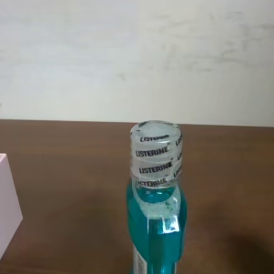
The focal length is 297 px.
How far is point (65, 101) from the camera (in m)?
0.61
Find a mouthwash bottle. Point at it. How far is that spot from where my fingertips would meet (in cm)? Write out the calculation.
Where the fingertips would meet: at (133, 265), depth ≈ 9.5 cm
Mouthwash bottle: at (155, 231), depth ≈ 17.1 cm
Forward = object depth - fingertip depth = 17.1 - 9.5 = 7.6 cm
Right of the fingertips ≈ 1.3 cm
Down from the fingertips ≈ 0.9 cm
Straight-line distance = √(forward² + right² + down²) = √(7.6² + 1.3² + 0.9²) = 7.8 cm
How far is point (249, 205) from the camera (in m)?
0.39
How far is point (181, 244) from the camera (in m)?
0.18
